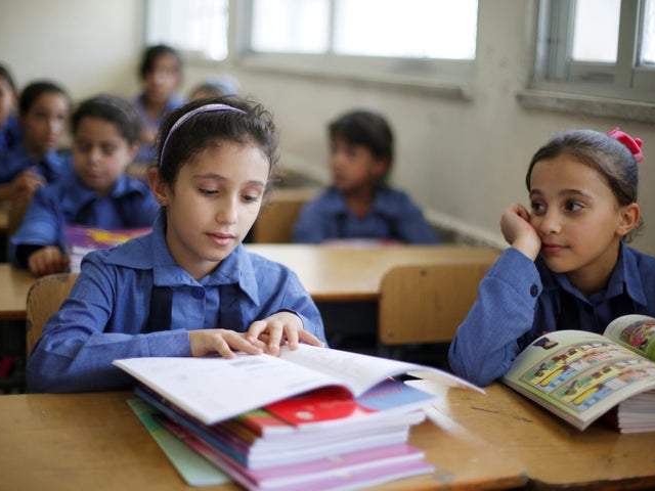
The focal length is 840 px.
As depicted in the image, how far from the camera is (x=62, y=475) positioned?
1066mm

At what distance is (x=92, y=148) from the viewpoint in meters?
2.80

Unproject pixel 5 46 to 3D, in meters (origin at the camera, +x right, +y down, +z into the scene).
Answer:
(-2.68, -1.66, 7.00)

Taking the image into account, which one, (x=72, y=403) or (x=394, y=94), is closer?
(x=72, y=403)

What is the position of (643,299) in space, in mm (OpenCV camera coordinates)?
(656, 112, 1744)

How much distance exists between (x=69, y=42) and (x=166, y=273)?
624 cm

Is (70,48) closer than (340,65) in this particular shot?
No

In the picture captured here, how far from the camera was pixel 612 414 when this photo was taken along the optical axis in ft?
4.38

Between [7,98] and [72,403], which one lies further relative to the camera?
[7,98]

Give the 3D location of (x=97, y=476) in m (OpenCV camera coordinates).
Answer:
(-0.29, 0.29, 1.07)

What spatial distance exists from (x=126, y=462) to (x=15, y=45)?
21.9 feet

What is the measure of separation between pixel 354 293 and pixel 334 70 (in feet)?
7.90

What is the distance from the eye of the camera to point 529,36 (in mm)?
2607

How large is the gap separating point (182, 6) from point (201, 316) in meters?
5.96

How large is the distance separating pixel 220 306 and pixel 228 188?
0.80 feet

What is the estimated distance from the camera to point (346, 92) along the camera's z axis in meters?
4.10

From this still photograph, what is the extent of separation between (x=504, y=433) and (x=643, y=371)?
0.25 metres

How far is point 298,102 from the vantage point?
4.73 m

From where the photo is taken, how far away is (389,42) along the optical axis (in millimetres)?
3908

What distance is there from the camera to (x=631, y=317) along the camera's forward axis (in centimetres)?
160

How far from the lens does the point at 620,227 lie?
177 cm

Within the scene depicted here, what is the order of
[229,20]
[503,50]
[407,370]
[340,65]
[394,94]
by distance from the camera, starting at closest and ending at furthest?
1. [407,370]
2. [503,50]
3. [394,94]
4. [340,65]
5. [229,20]

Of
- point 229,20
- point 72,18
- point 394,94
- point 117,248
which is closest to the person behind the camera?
point 117,248
